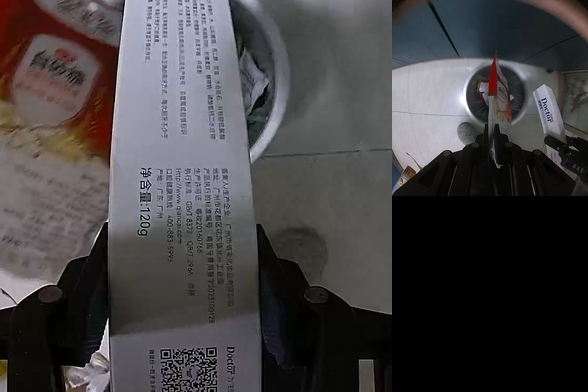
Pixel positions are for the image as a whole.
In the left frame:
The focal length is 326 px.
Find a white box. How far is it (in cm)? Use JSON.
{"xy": [182, 128], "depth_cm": 10.4}
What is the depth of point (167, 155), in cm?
10.1
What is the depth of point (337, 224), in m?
0.570
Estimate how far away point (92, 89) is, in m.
0.193
